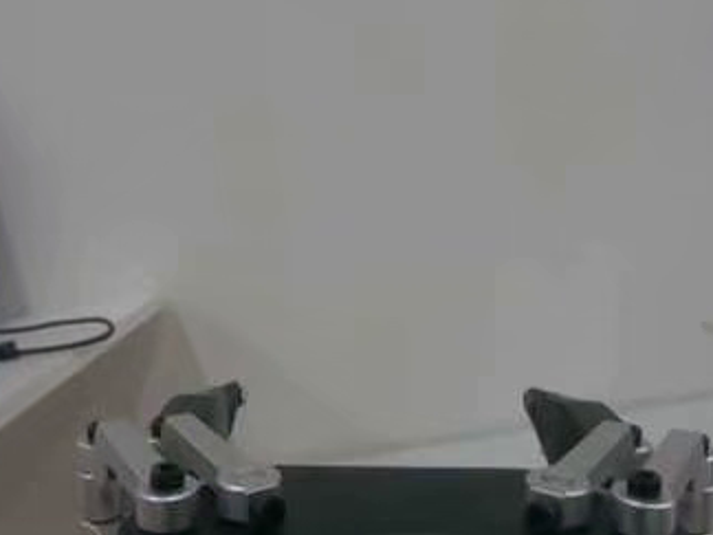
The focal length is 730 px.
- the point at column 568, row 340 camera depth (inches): 28.2
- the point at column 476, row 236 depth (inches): 27.8
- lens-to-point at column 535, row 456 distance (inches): 26.4
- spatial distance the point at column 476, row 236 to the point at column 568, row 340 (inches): 5.4
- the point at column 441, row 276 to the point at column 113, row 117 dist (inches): 14.2
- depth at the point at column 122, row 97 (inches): 28.0
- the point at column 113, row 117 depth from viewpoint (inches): 28.1
